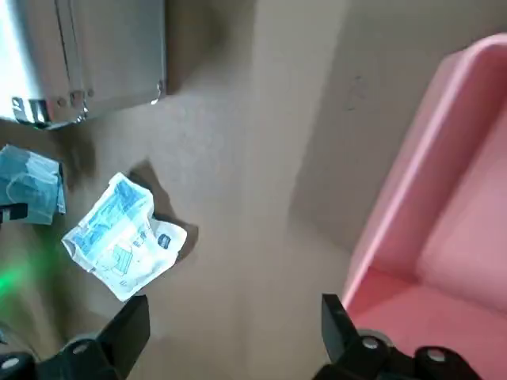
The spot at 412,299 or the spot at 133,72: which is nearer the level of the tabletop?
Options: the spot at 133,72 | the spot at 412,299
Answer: the spot at 412,299
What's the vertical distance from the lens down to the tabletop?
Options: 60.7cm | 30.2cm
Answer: 30.2cm
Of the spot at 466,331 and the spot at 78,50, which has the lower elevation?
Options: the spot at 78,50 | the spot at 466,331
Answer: the spot at 466,331
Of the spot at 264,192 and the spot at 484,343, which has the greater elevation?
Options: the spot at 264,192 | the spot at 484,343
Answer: the spot at 484,343
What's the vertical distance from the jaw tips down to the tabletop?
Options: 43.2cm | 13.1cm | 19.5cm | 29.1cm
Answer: 19.5cm
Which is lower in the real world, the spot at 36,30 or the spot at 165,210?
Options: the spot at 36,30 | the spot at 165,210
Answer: the spot at 165,210
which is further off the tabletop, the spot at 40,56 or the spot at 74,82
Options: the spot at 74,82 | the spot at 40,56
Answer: the spot at 40,56
